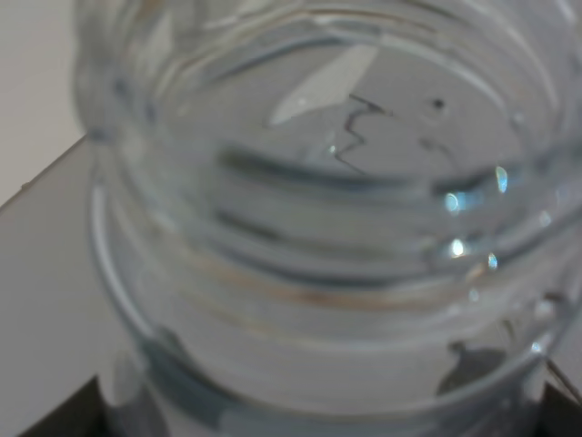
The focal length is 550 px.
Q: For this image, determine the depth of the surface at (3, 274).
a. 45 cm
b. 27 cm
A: b. 27 cm
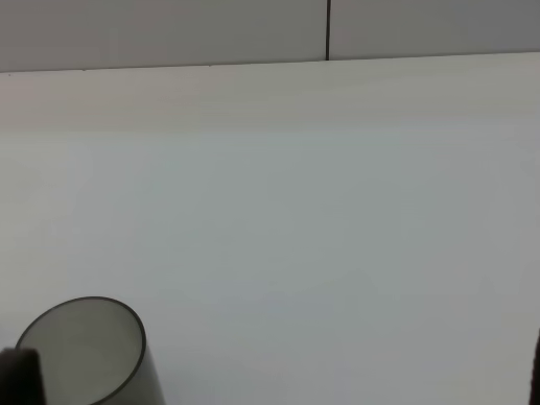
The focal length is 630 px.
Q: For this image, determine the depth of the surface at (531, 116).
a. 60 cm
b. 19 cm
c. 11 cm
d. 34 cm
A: a. 60 cm
